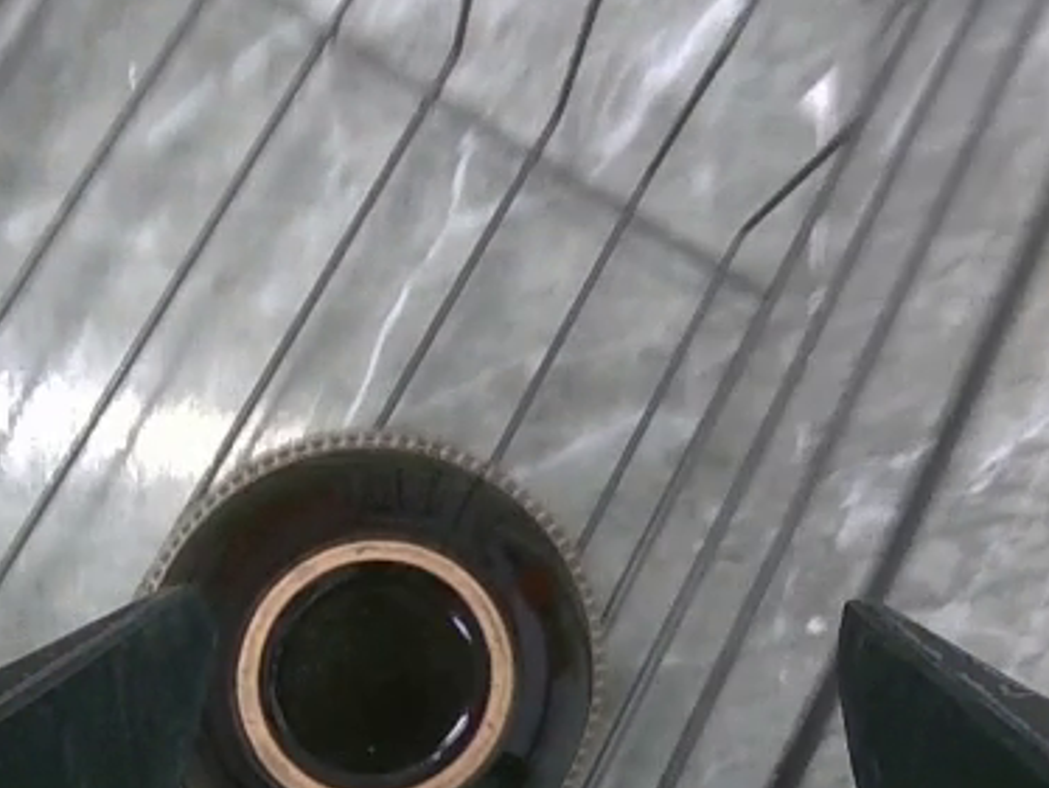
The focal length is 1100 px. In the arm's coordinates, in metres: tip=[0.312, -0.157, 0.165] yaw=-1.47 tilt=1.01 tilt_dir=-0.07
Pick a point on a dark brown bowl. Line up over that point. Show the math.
Dark brown bowl: pixel (377, 699)
Where the gripper would land: (448, 614)
Error right in the picture: about -0.013 m
Error up in the picture: about -0.017 m
Picture right, in the arm's axes = (cos(yaw), sin(yaw)) = (cos(-1.47), sin(-1.47)) = (0.101, -0.995)
Picture up, in the arm's axes = (-sin(yaw), cos(yaw)) = (0.995, 0.101)
Move = error right * picture right + error up * picture up = -0.013 * (0.101, -0.995) + (-0.017) * (0.995, 0.101) = (-0.018, 0.011) m
New position = tip + move = (0.312, -0.157) + (-0.018, 0.011) = (0.294, -0.146) m
Length of the move = sqrt((-0.018)^2 + 0.011^2) = 0.021 m
Lined up before moving (within 0.02 m)? 0.021 >= 0.02, so no
